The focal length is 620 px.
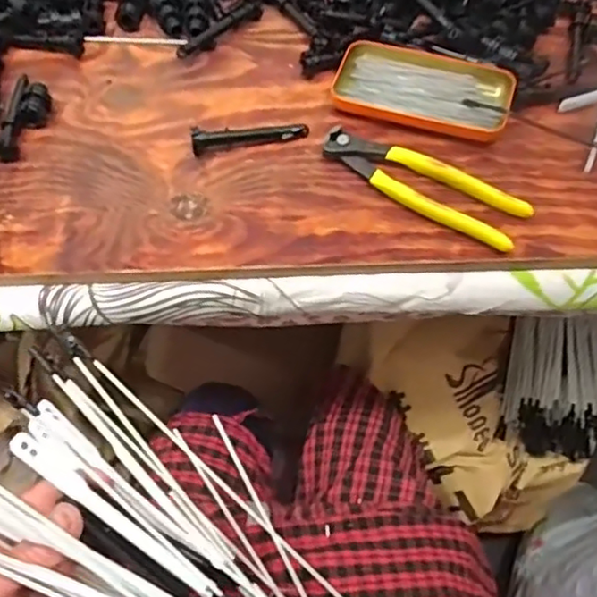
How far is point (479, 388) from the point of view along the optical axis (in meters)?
0.74

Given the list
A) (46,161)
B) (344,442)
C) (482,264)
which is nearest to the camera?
(482,264)

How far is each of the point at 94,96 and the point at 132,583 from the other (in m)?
0.40

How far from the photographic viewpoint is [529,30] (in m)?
0.56

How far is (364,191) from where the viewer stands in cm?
48.3

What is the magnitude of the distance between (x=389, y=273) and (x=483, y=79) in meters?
0.20

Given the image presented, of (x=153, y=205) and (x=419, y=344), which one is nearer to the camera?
(x=153, y=205)

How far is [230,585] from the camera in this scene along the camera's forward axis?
364mm

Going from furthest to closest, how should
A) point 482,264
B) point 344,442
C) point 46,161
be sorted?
point 344,442, point 46,161, point 482,264

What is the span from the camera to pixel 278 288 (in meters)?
0.46

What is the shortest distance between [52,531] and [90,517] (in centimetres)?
2.8

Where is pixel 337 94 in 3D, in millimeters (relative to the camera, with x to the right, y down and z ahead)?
(33, -173, 525)

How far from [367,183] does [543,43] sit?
22.4 centimetres

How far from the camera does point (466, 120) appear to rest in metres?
0.52

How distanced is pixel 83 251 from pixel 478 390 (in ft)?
1.60

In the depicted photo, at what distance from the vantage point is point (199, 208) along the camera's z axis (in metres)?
0.48

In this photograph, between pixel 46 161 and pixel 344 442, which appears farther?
pixel 344 442

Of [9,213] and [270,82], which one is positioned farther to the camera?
[270,82]

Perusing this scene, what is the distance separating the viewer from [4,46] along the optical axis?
561mm

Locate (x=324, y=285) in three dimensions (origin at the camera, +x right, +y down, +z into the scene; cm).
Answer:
(2.0, -1.0, 46.1)

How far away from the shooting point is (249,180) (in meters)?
0.49

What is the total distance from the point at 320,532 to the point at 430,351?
0.928 feet

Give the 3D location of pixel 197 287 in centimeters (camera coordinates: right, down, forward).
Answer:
(-7.5, -0.8, 45.6)
